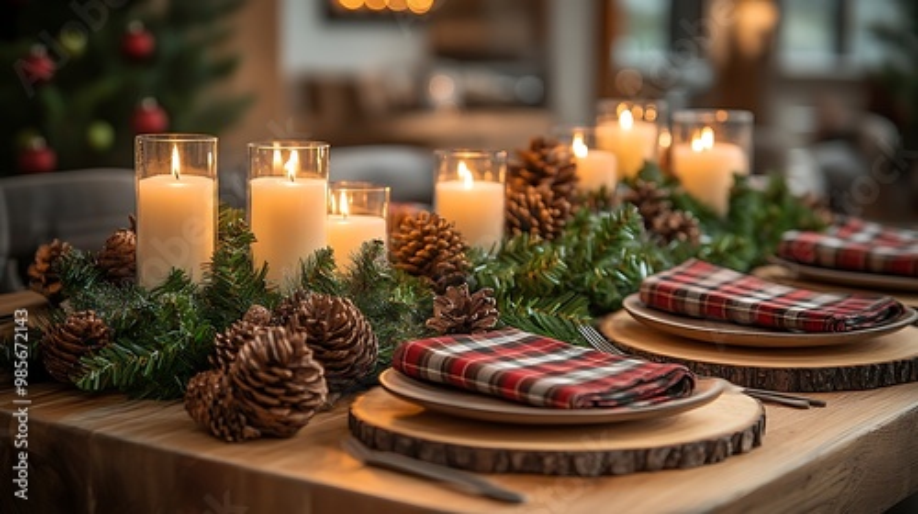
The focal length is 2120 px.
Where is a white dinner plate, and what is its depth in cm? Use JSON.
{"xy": [535, 413], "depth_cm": 153.3}
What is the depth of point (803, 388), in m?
1.79
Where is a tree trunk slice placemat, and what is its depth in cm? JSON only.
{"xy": [559, 443], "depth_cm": 153.3}
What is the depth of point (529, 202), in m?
2.12
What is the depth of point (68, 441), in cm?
161.8
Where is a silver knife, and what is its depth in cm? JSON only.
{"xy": [430, 470], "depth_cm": 149.6}
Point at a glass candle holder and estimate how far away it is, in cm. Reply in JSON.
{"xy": [175, 204], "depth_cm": 177.6}
